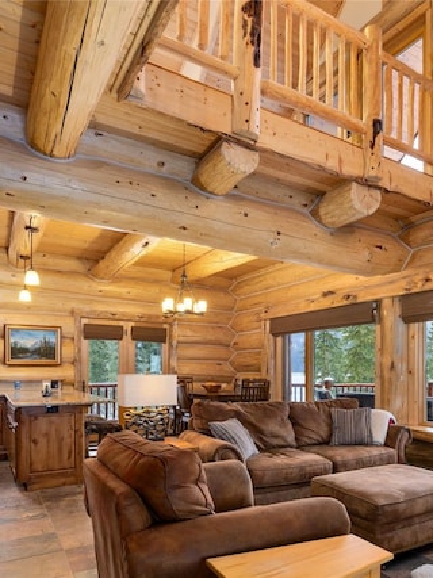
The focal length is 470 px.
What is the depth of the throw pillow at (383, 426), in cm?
462.5
